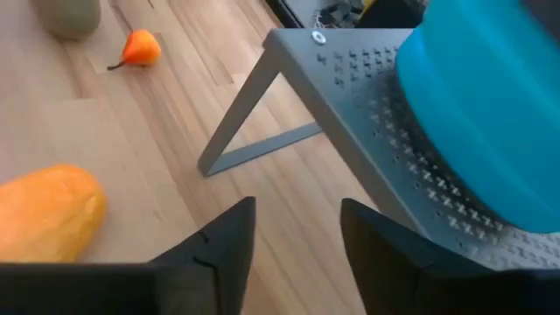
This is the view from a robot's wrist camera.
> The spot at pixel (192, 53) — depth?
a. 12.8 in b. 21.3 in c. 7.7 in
a
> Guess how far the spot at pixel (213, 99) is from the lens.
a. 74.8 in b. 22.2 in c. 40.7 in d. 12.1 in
d
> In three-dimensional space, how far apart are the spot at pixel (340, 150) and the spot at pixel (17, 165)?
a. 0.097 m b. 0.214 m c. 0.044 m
b
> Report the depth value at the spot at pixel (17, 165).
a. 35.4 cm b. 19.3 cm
b
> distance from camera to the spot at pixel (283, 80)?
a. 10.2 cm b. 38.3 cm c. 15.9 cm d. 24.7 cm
b
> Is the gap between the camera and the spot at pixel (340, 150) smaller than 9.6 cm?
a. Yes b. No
b
